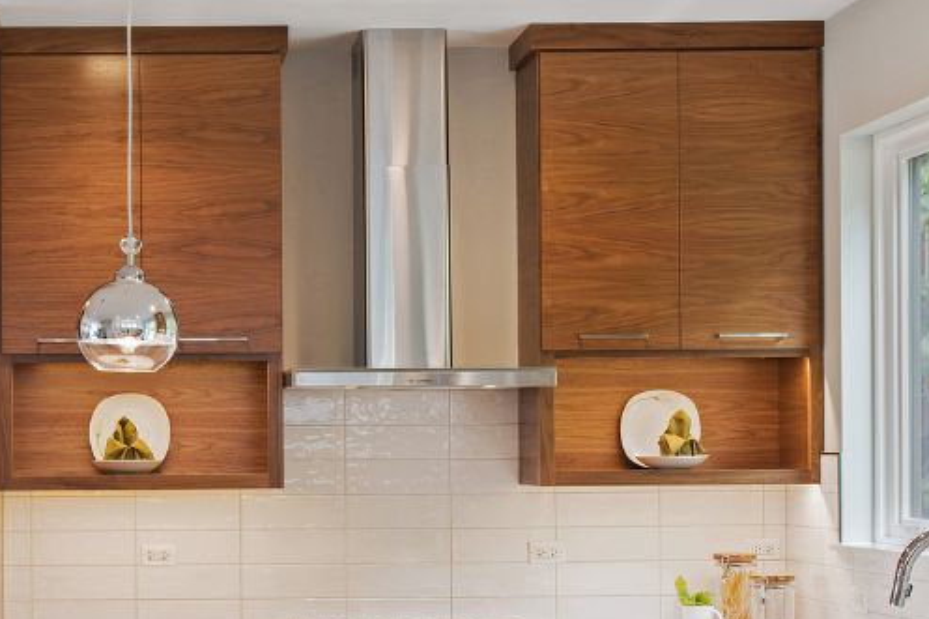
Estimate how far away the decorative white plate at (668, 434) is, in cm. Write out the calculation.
Endpoints: (619, 429), (702, 429)
Real size ≈ 24.9 cm
Apparent size = 702 - 619 = 83 px
Focal length ≈ 1890 px
Distance from the camera = focal length * real size / apparent size = 1890 * 24.9 / 83 = 567.0 cm
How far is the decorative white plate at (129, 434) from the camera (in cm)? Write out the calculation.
Endpoints: (86, 435), (172, 435)
Real size ≈ 25.2 cm
Apparent size = 172 - 86 = 86 px
Distance from the camera = focal length * real size / apparent size = 1890 * 25.2 / 86 = 553.8 cm
